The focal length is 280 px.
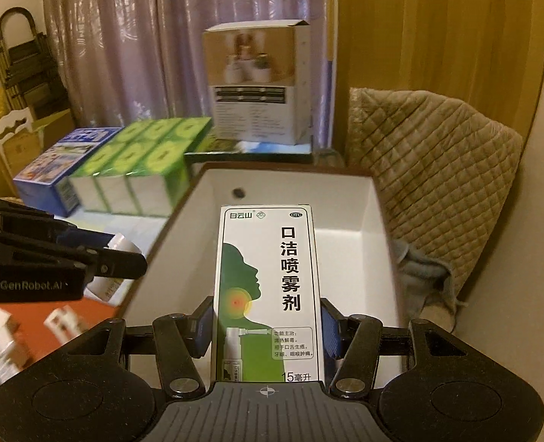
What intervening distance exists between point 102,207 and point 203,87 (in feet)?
3.614

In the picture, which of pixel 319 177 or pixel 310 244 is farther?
pixel 319 177

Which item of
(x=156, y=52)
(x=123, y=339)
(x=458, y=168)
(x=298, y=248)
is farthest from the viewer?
(x=156, y=52)

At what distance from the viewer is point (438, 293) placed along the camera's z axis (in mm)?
669

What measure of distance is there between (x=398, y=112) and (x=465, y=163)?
7.47 inches

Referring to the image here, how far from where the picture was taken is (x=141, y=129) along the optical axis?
1.979 feet

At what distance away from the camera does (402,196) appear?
0.569m

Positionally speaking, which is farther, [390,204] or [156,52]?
[156,52]

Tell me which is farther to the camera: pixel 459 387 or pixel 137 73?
pixel 137 73

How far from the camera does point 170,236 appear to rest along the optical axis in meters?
0.309

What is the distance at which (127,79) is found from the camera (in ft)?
4.530

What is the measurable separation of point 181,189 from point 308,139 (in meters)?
0.234

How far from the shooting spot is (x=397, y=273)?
246 mm

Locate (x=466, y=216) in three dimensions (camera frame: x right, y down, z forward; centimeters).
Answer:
(45.4, -1.6, 54.8)

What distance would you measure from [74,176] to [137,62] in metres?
1.231

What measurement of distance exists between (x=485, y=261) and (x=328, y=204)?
23.76 inches

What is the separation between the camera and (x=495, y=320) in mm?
544

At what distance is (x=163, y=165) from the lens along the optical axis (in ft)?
1.508

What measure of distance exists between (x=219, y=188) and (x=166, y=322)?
359mm

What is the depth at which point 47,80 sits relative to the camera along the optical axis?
1328 mm

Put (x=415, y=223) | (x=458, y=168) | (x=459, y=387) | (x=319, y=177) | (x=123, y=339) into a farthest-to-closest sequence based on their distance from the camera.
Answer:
(x=415, y=223), (x=458, y=168), (x=319, y=177), (x=123, y=339), (x=459, y=387)

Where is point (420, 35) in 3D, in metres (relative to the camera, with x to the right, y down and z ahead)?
(0.292, -0.368, 0.410)

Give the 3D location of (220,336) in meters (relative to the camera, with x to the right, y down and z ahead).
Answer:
(-0.022, 0.049, 0.111)
